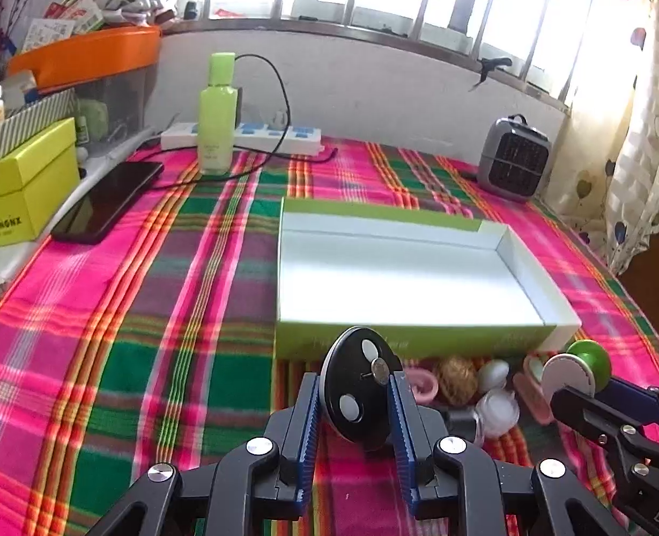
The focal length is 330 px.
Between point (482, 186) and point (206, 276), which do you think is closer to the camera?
point (206, 276)

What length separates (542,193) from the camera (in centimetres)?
73.0

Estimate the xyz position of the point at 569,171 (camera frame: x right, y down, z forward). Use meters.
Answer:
(0.582, -0.255, 0.633)

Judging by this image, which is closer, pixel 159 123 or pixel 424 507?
pixel 424 507

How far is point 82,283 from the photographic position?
0.22 meters

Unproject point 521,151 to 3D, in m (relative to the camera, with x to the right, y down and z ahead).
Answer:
(0.302, -0.196, 0.444)

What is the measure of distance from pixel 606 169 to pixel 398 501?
0.86 metres

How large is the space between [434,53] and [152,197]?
0.58 m

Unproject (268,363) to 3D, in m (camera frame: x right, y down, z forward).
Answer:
(-0.038, 0.057, 0.192)

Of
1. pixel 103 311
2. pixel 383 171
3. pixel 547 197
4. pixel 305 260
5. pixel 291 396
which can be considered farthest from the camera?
pixel 547 197

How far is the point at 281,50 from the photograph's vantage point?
53.4 cm

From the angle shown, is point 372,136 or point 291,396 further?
point 372,136

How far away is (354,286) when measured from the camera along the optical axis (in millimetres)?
257

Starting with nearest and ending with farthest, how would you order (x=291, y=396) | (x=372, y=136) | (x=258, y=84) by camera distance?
(x=291, y=396) → (x=258, y=84) → (x=372, y=136)

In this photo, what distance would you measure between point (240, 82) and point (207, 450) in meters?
0.63

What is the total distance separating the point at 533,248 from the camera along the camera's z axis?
37.1 cm

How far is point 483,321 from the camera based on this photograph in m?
0.25

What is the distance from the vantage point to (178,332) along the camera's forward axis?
201mm

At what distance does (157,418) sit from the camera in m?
0.15

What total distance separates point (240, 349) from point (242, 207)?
0.578ft

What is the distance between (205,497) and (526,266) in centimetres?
32.5

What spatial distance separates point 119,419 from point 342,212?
0.24m

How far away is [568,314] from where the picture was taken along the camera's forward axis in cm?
22.6
